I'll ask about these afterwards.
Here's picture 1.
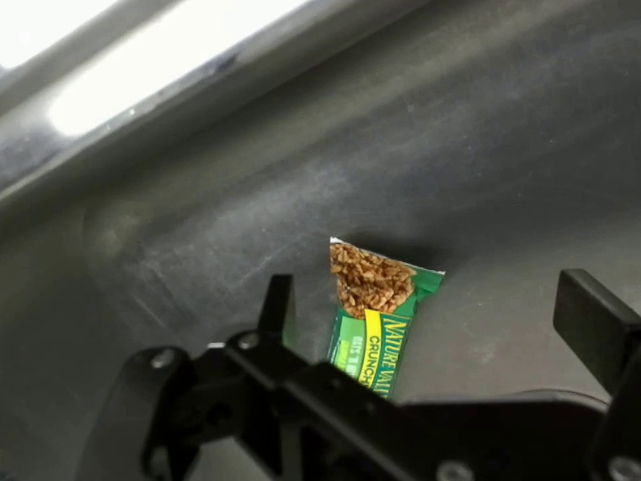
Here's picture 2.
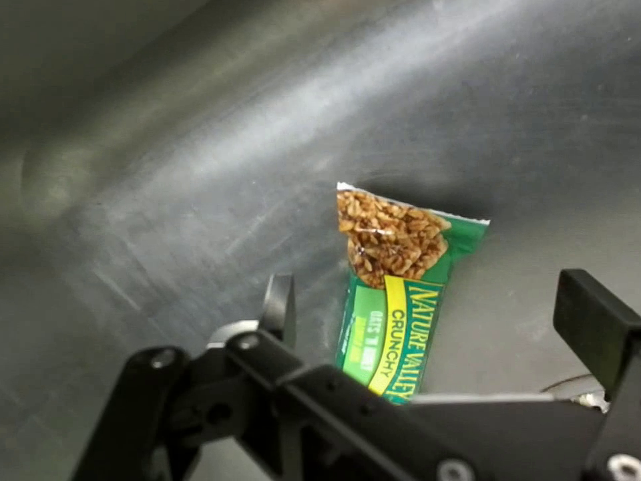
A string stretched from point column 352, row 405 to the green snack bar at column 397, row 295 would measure 4.8 inches.
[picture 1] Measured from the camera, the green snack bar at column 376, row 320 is 10.2 inches away.
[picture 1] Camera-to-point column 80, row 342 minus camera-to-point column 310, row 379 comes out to 6.1 inches.
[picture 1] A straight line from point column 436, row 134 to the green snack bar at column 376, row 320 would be 4.0 inches long.
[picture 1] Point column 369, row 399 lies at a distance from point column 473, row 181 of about 7.0 inches.
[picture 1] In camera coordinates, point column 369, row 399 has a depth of 3.4 inches.
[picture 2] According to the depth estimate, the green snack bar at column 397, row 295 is 8.0 inches from the camera.
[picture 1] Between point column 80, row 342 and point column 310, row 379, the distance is 7.7 inches.
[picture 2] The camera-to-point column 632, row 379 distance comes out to 3.5 inches.
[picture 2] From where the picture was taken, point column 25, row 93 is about 6.1 inches away.
